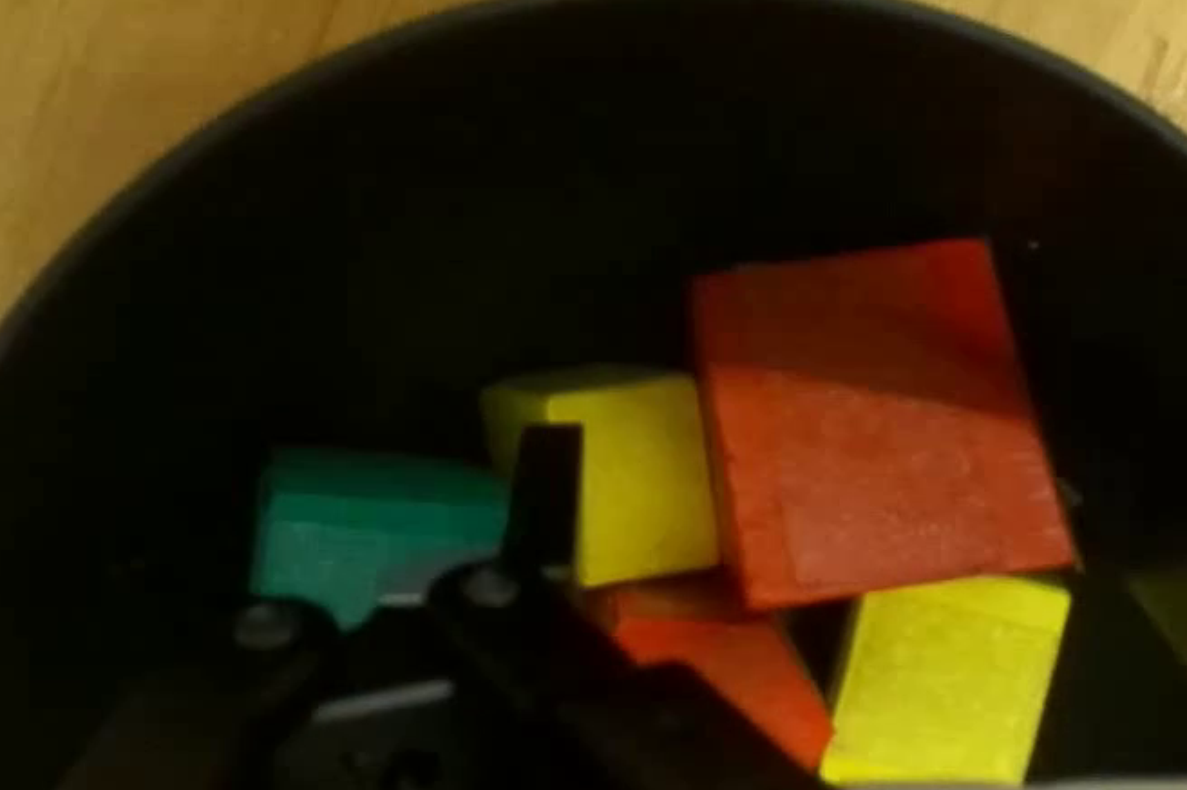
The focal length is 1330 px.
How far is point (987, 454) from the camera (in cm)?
16.6
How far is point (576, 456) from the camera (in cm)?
14.9
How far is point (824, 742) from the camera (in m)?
0.175
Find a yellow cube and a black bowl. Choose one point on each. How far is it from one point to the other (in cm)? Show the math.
Yellow cube: at (632, 405), depth ≈ 17.6 cm
Black bowl: at (440, 219), depth ≈ 17.5 cm
Gap across the image ≈ 3.5 cm
Depth gap = 17.6 − 17.5 = 0.1 cm
Straight-line distance = √(gap across the image² + depth gap²) = √(3.5² + 0.1²) = 3.5 cm
